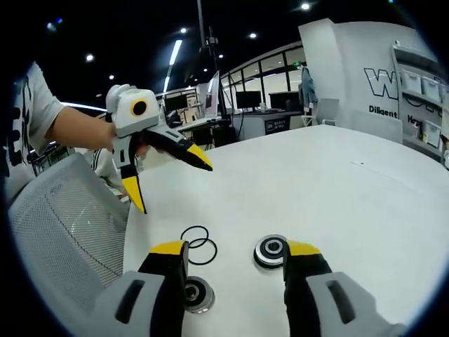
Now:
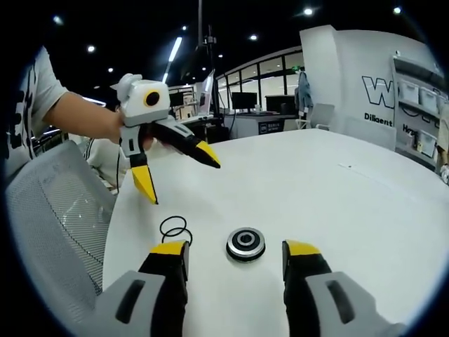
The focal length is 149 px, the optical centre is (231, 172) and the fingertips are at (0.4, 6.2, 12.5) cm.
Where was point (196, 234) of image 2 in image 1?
[217, 244]
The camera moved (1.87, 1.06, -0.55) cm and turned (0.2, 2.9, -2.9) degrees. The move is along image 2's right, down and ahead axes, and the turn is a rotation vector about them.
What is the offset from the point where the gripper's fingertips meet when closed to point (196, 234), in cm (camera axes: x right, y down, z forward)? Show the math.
Match in image 1: (217, 244)
Lens distortion: too large to triangulate
Depth ≈ 18.4 cm
Right of the camera ≈ -4.7 cm
Down from the camera ≈ 8.5 cm
From the fingertips = (right, down, depth) - fingertips = (-4.7, 8.5, 18.4) - (0.4, 6.2, 12.5) = (-5.1, 2.3, 5.9) cm
Would the fingertips close on that exact spot? no
